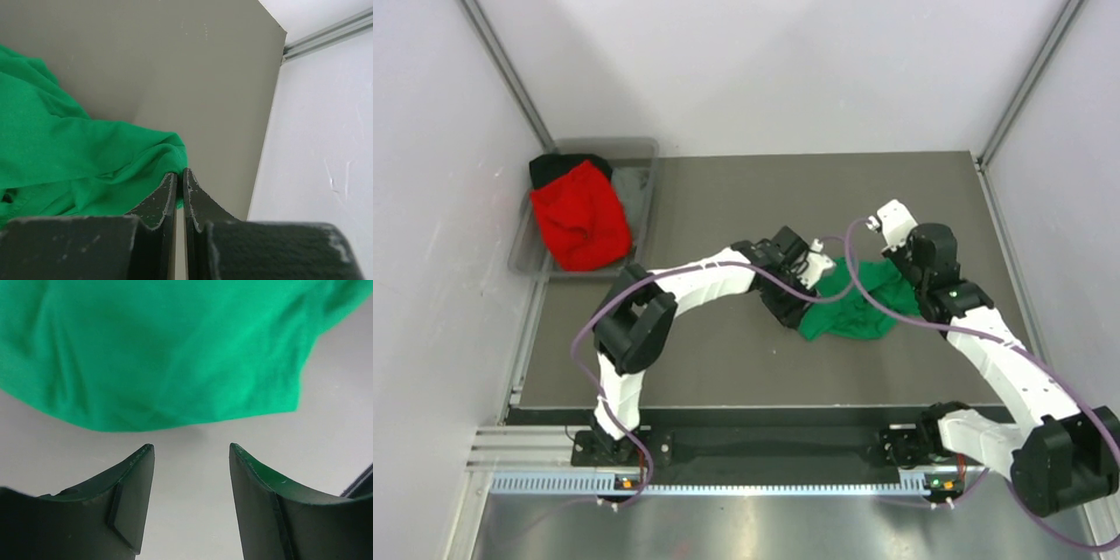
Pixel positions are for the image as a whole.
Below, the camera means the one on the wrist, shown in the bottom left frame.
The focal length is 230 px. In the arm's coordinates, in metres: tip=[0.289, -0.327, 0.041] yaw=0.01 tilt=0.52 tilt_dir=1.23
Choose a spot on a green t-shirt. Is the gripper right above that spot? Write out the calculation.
Green t-shirt: at (164, 350)
Where the gripper would land: (185, 434)
Gap right in the picture ~ -0.013 m
Gap up in the picture ~ 0.061 m
Picture right, in the arm's axes = (cos(yaw), sin(yaw)) = (cos(0.01), sin(0.01)) = (1.000, 0.010)
Picture up, in the arm's axes = (-sin(yaw), cos(yaw)) = (-0.010, 1.000)
Move = gap right * picture right + gap up * picture up = -0.013 * (1.000, 0.010) + 0.061 * (-0.010, 1.000) = (-0.014, 0.061) m
New position = tip + move = (0.289, -0.327) + (-0.014, 0.061) = (0.275, -0.266) m
Length of the move = sqrt((-0.014)**2 + 0.061**2) = 0.063 m
Lined up (within 0.02 m)? 0.063 >= 0.02, so no
